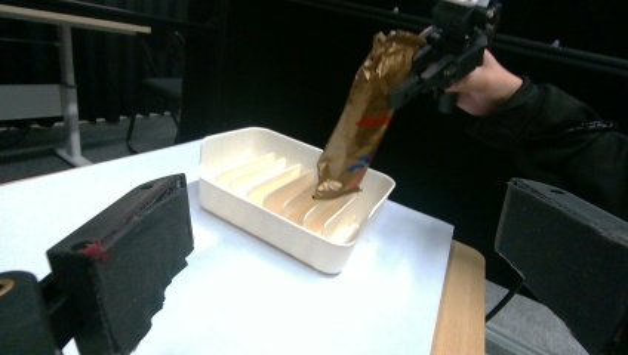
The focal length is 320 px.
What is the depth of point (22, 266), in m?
0.280
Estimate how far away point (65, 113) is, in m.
1.529
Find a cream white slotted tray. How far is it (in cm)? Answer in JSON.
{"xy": [277, 167], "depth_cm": 46.8}
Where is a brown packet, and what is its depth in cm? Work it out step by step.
Location: (345, 159)
Edges: (328, 198), (402, 31)
Span in the image = sqrt((402 - 328)^2 + (198 - 31)^2) = 183 px
Real span: about 20.5 cm
Depth = focal length * real span / span in the image = 320 * 20.5 / 183 = 35.8 cm
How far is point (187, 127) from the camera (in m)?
1.612
